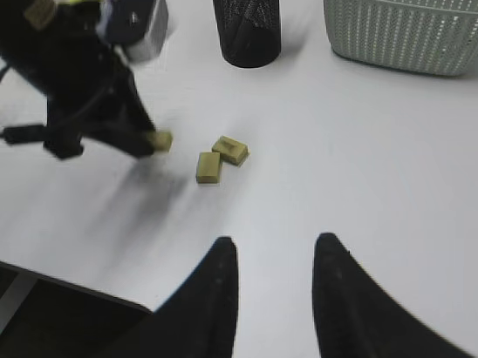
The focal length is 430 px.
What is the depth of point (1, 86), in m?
0.504
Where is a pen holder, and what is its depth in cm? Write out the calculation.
Pixel: (249, 27)
Endpoints: (217, 27), (280, 27)
Span in the image = 280 - 217 = 63 px
Physical span ~ 7.1 cm
Distance = focal length * physical span / span in the image = 430 * 7.1 / 63 = 48.5 cm
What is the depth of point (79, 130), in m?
0.291
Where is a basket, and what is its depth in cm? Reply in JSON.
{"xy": [410, 32], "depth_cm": 43.9}
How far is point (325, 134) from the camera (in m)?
0.433
